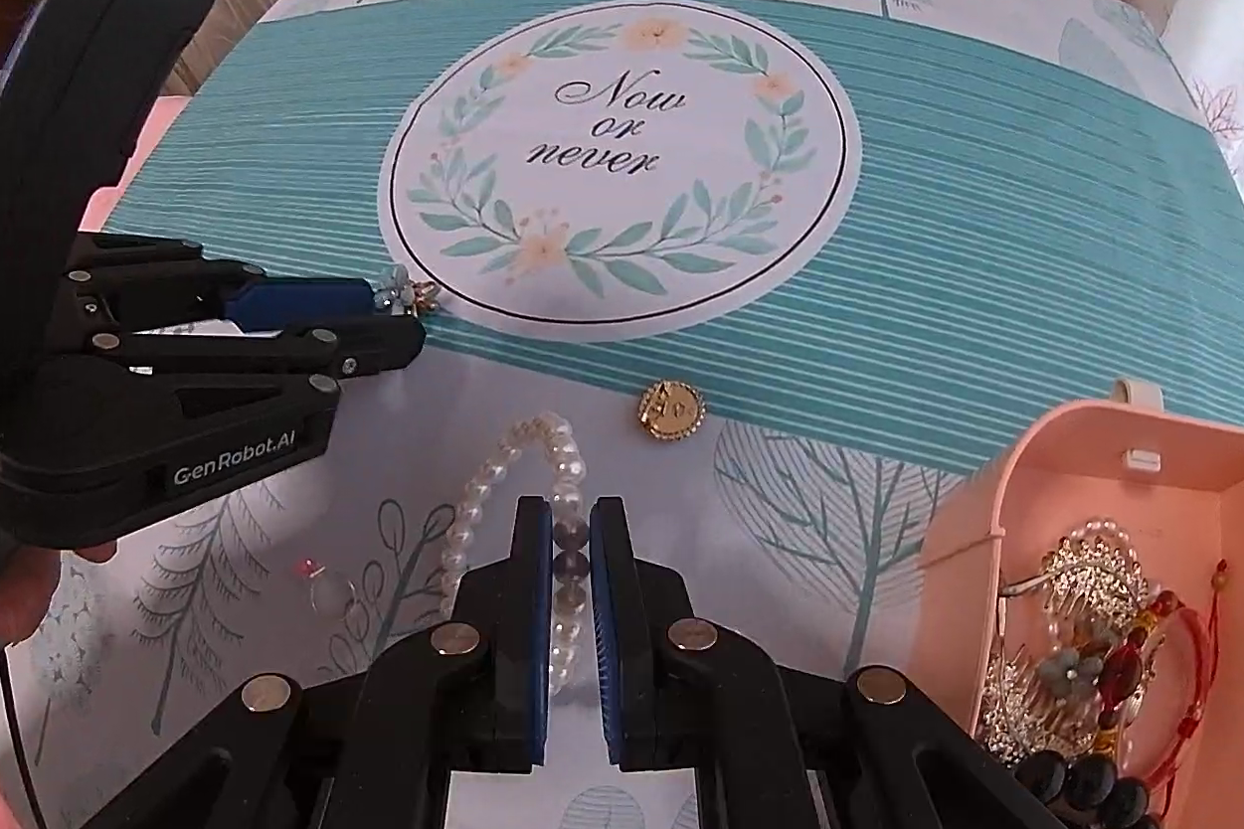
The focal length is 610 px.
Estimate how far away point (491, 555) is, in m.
0.172
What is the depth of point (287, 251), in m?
0.252
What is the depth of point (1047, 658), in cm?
11.1
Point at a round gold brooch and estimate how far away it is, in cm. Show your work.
Position in the image: (673, 409)
Endpoints: (639, 401), (703, 422)
Span in pixels = sqrt((703 - 639)^2 + (422 - 401)^2) = 67 px
Actual span ≈ 2.0 cm
Distance from the camera = focal length * actual span / span in pixels = 610 * 2.0 / 67 = 18.2 cm
